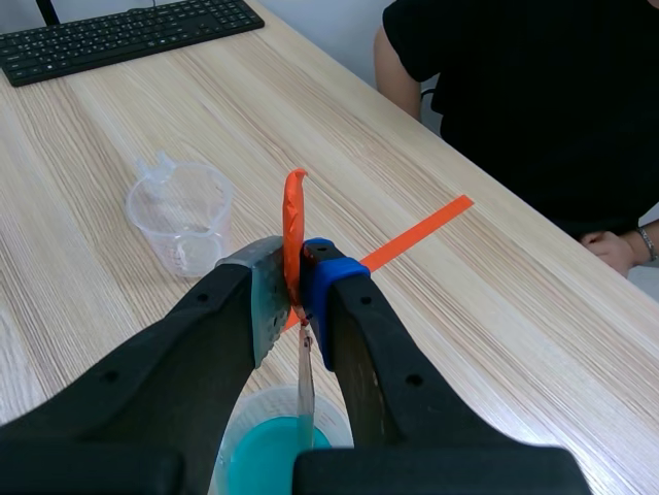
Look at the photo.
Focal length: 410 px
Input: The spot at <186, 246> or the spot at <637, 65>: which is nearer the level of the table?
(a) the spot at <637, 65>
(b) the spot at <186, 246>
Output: (b)
